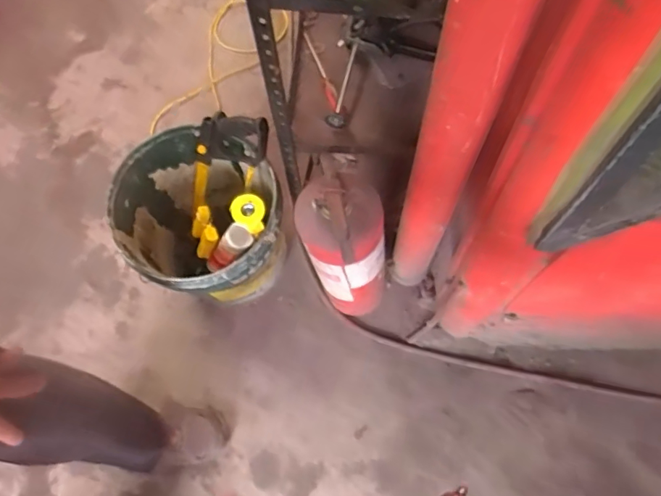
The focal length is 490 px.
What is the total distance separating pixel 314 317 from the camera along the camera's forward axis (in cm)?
107.8

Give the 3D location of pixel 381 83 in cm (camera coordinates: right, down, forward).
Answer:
(8.9, -28.7, 84.6)

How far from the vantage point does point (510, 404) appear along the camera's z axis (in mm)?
985

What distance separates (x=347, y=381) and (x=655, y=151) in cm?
81.0

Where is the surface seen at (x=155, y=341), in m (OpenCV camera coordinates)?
(-0.392, 0.210, 1.086)

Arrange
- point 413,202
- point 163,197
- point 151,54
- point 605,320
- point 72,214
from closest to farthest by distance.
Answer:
1. point 413,202
2. point 605,320
3. point 163,197
4. point 72,214
5. point 151,54

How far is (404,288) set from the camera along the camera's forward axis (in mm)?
1072

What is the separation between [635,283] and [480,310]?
229mm

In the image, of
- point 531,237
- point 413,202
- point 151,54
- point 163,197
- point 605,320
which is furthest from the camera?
point 151,54

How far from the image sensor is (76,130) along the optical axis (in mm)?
1267

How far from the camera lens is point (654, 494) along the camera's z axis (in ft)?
3.010

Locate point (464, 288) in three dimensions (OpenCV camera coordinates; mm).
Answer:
(216, 66, 779)

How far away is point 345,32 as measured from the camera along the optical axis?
87.0cm

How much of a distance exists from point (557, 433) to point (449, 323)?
1.015 feet

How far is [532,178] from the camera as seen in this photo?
1.621ft

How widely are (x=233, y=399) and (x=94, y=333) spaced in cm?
35.3

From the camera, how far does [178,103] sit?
128.1 centimetres

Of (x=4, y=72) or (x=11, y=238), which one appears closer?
(x=11, y=238)

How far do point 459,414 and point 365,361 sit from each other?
0.218 metres

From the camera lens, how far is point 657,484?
3.031ft

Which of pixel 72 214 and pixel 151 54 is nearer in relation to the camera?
pixel 72 214

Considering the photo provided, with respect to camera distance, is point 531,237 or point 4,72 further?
point 4,72

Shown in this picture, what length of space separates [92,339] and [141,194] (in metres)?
0.379
